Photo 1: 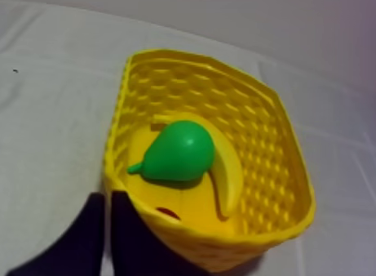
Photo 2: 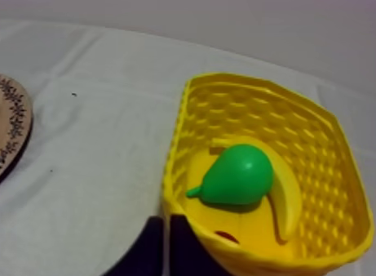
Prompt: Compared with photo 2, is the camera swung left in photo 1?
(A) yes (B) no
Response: B

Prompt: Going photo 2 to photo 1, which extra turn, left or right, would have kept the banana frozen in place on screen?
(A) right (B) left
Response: B

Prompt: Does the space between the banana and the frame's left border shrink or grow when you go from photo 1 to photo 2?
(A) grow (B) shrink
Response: A

